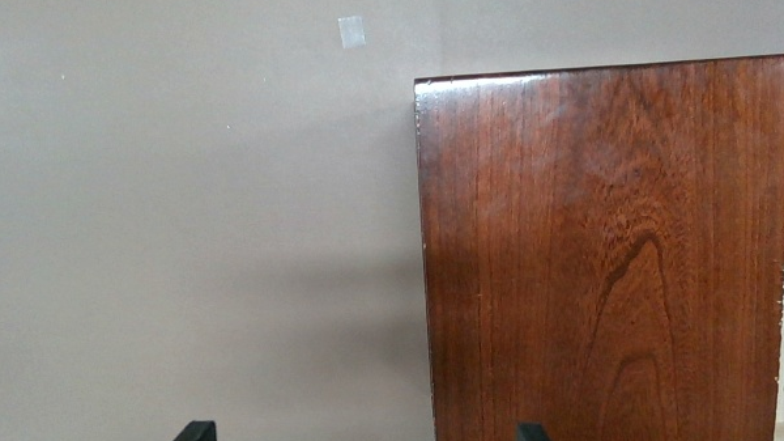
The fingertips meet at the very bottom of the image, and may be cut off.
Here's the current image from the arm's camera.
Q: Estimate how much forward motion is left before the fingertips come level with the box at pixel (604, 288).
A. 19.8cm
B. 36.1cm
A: A. 19.8cm
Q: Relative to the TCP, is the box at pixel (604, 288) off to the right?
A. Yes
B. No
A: A. Yes
